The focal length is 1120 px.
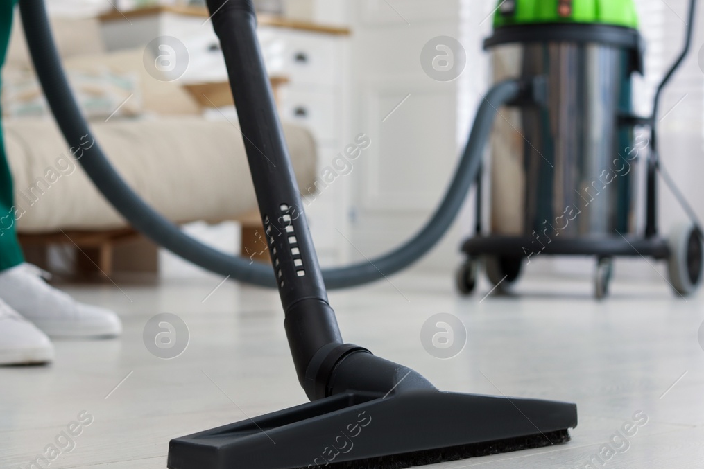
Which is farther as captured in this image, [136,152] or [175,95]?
[175,95]

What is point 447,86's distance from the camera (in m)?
4.31

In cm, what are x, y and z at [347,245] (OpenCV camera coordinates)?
(-2, 4, 441)

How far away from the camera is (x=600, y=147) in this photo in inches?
107

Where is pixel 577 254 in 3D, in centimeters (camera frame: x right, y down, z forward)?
(53, 5, 266)

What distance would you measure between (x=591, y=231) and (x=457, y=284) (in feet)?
1.12

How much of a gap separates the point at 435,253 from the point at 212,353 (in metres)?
2.97

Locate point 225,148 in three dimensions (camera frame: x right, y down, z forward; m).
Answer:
(-0.32, -0.22, 2.81)

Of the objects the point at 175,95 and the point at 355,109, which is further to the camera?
the point at 355,109

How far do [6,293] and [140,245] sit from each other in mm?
1967

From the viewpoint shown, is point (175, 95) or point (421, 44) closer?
point (175, 95)

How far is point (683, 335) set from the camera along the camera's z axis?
5.88 ft

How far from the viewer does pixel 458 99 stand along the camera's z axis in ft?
13.9

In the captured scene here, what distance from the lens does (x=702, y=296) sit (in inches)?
113

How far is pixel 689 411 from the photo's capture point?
3.30ft

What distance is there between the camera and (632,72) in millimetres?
2770

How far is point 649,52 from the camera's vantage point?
12.2ft

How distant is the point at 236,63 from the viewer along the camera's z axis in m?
0.88

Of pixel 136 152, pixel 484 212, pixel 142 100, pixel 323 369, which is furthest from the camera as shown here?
pixel 484 212

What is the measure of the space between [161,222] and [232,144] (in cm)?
109

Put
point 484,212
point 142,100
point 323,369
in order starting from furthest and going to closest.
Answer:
point 484,212
point 142,100
point 323,369

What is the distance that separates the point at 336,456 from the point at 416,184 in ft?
12.3

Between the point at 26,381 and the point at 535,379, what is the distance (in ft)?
1.77
